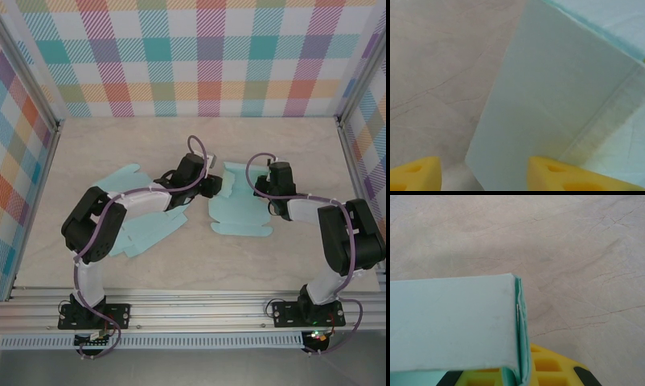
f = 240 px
1. How far do the arm's fingertips sit from the box seen at 554,96? Roughly is fine. Reply in plain English.
The fingertips are 4 cm from the box seen at 554,96.
